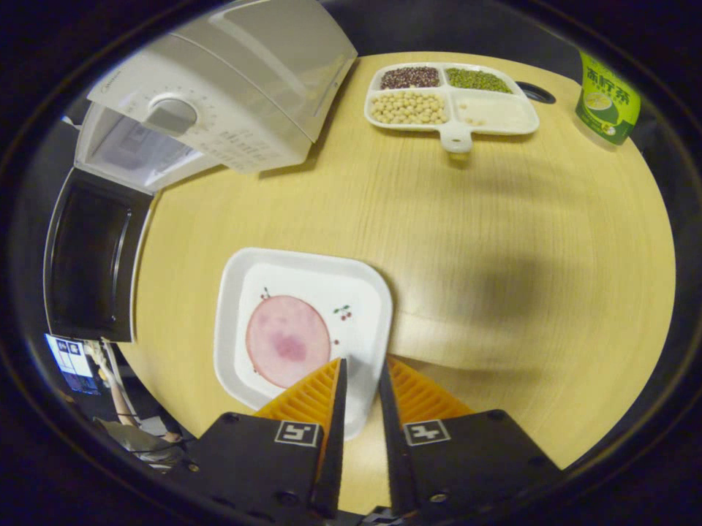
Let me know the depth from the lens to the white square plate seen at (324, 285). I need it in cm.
~16.0 cm

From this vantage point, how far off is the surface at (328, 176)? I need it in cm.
~18.5 cm

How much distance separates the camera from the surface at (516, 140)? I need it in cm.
~13.2 cm

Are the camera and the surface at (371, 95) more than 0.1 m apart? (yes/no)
Yes

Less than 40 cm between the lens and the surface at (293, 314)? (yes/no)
Yes

